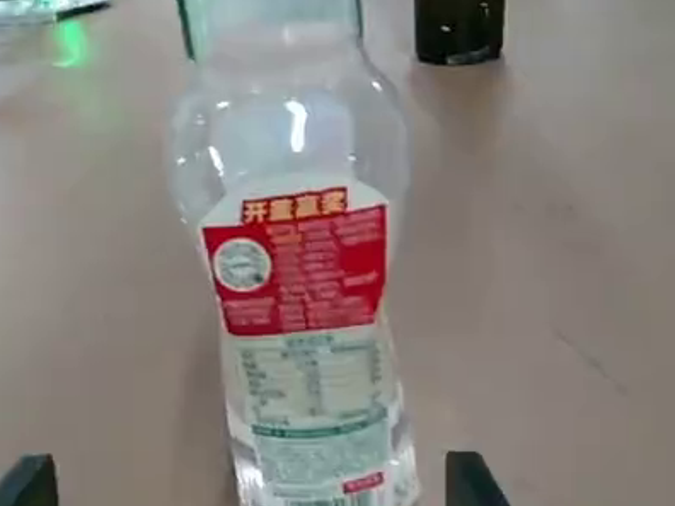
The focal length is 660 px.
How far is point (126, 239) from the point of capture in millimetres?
379

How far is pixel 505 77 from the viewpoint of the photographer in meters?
0.589

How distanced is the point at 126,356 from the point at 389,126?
0.602ft

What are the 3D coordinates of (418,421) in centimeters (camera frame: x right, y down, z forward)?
(2.9, 6.1, 24.5)

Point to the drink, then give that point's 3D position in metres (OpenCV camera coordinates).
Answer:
(294, 273), at (-0.010, 0.004, 0.149)

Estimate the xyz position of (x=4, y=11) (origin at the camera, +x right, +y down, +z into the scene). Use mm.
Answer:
(-542, -394, 1019)

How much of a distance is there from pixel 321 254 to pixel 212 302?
7.14 inches

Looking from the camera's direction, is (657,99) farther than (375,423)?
Yes

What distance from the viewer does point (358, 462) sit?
18.7cm

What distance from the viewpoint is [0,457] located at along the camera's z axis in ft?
0.784

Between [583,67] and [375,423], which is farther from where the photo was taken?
[583,67]

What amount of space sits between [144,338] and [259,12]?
0.203 m

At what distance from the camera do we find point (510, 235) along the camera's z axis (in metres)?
0.355

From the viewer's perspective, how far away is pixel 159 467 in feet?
0.760

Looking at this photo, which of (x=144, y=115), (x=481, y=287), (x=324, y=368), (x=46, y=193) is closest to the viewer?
(x=324, y=368)

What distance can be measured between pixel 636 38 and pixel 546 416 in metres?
0.558

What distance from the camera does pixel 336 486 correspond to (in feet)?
0.624

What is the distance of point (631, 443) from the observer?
0.758 feet
